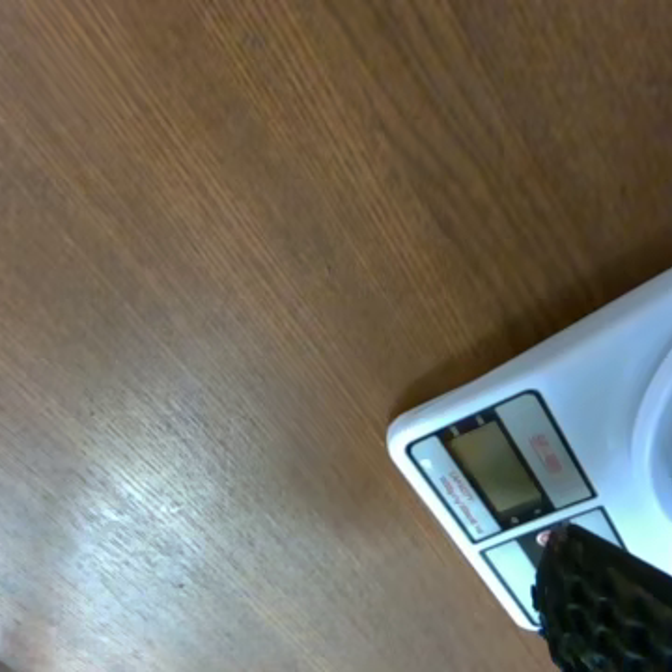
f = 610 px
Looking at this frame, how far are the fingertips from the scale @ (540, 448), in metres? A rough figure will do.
0.18 m
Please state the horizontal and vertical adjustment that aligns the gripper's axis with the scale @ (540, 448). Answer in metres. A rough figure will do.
0.11 m to the right; 0.07 m down
